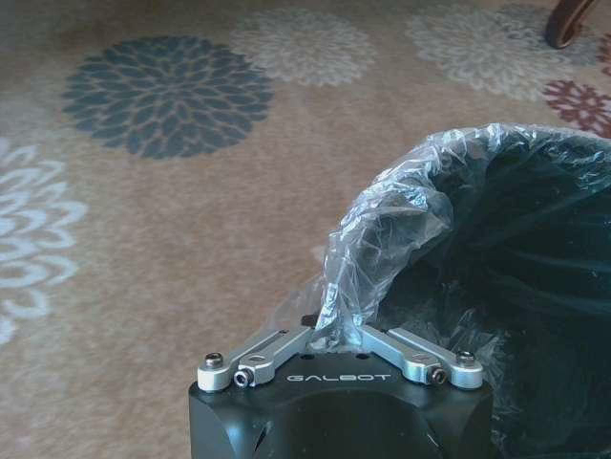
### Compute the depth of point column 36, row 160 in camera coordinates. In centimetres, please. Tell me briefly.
Around 57.4 cm.

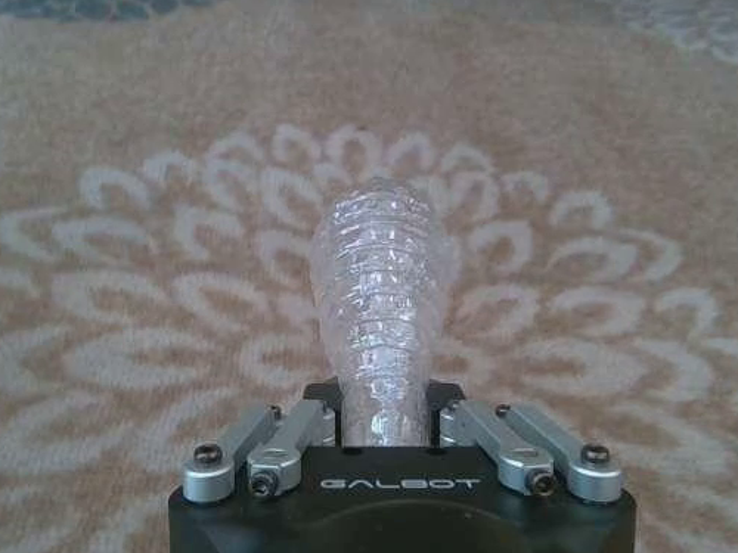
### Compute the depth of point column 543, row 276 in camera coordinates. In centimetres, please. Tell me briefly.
Around 34.2 cm.

